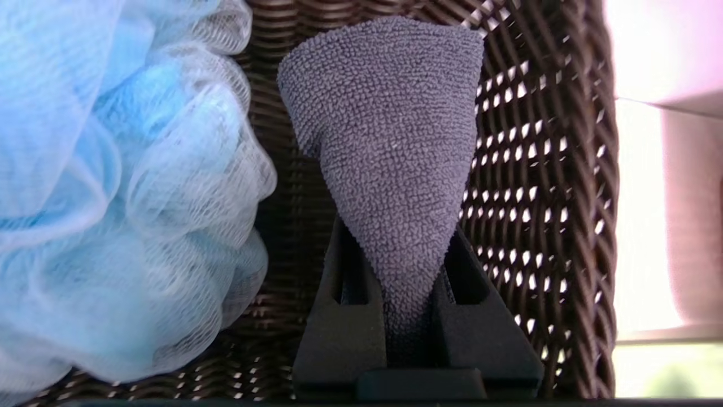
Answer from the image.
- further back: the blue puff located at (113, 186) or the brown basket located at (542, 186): the brown basket
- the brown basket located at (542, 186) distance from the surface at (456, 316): 0.07 meters
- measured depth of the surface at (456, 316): 0.08 meters
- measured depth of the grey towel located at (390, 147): 0.09 meters
